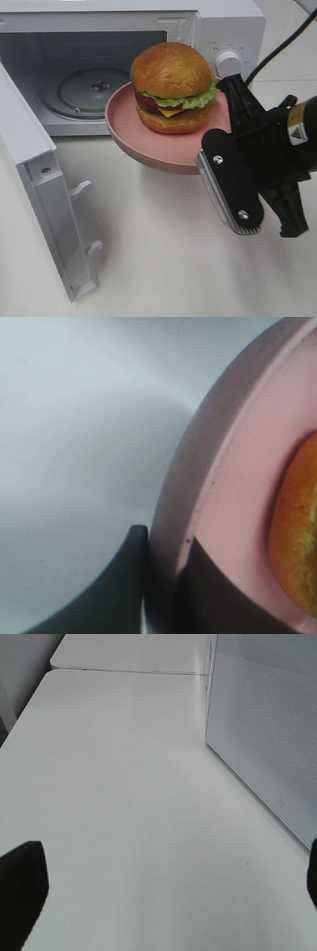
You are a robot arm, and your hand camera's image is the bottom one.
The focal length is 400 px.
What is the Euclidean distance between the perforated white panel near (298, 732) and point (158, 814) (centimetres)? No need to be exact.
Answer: 25 cm.
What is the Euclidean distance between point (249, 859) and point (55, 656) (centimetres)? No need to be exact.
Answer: 74 cm.
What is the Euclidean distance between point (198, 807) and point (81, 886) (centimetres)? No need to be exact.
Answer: 21 cm.
